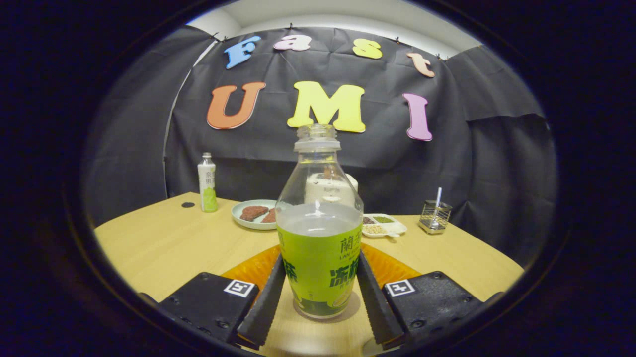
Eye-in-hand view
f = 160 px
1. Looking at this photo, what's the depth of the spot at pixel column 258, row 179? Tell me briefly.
The camera is separated from the spot at pixel column 258, row 179 by 0.639 m.
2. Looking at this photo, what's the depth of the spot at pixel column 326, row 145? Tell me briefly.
The camera is separated from the spot at pixel column 326, row 145 by 0.105 m.
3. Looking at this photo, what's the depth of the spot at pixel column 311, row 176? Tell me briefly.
The camera is separated from the spot at pixel column 311, row 176 by 0.105 m.
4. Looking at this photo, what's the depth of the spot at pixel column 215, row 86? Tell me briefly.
The camera is separated from the spot at pixel column 215, row 86 by 0.571 m.
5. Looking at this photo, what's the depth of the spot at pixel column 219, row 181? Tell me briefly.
The camera is separated from the spot at pixel column 219, row 181 by 0.633 m.
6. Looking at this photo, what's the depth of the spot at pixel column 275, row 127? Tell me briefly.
The camera is separated from the spot at pixel column 275, row 127 by 0.625 m.
